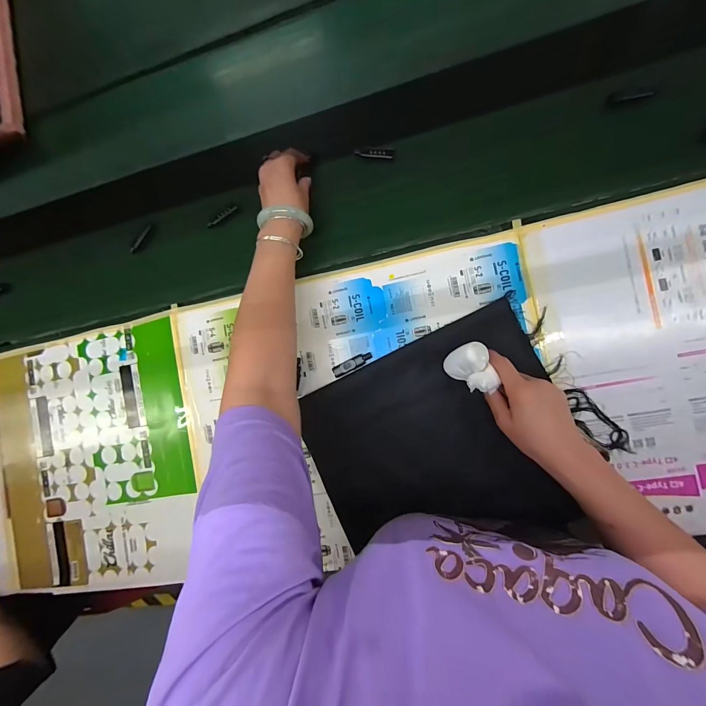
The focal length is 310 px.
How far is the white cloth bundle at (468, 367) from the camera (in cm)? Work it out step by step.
Edge pixels: (467, 343), (488, 394)
Actual size ≈ 6.5 cm
Size in the image = √((488 − 467)² + (394 − 343)²) = 55 px
Distance from the camera = focal length × actual size / size in the image = 310 × 6.5 / 55 = 36.6 cm
